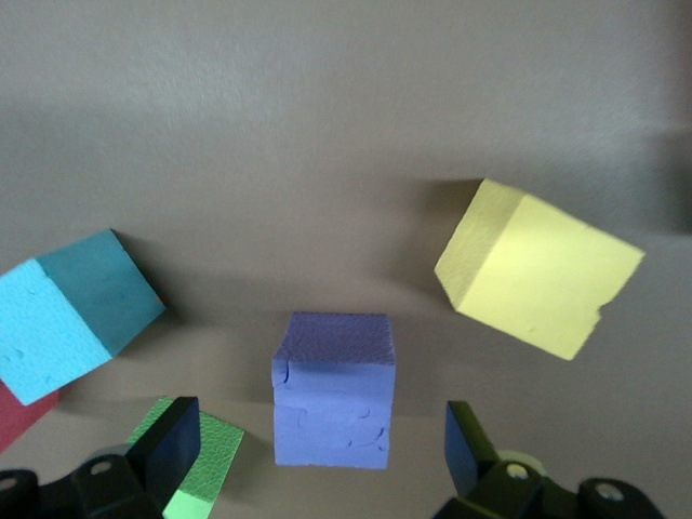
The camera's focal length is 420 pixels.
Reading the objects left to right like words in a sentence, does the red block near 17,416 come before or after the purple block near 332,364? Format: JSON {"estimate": "before"}
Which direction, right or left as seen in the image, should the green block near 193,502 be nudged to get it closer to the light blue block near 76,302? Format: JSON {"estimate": "left"}
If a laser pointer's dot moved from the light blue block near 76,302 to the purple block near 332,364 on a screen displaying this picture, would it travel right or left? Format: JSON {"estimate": "right"}
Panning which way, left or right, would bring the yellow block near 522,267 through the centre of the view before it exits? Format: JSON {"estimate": "right"}
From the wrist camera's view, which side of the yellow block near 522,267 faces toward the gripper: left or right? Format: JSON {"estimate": "left"}
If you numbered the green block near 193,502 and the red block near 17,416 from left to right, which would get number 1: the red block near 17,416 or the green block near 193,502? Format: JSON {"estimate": "the red block"}
